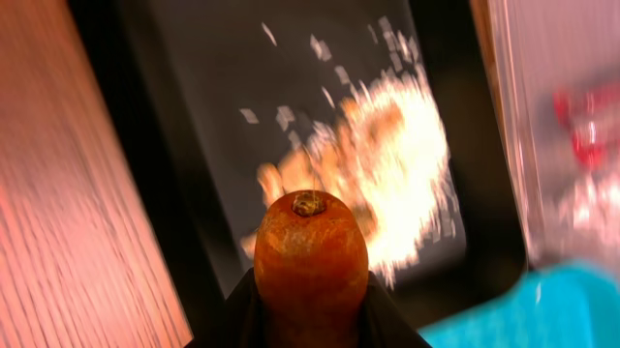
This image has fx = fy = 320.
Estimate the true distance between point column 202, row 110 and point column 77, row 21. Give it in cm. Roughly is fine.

About 8 cm apart.

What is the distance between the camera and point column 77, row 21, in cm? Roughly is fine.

It's 18 cm away.

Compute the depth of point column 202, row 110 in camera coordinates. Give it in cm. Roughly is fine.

Approximately 19 cm.

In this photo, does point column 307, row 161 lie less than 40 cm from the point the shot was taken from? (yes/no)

Yes

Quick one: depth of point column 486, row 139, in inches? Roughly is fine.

Point column 486, row 139 sits about 7 in away.

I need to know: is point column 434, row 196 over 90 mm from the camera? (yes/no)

Yes

